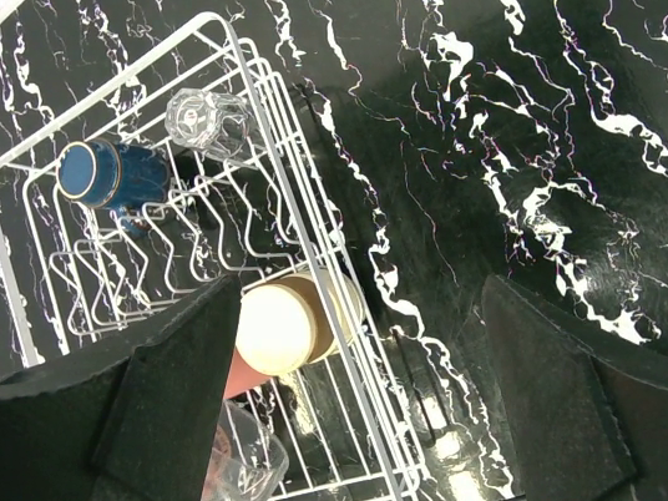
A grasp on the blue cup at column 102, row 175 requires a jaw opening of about 57 millimetres.
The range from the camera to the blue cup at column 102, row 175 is 417 millimetres.
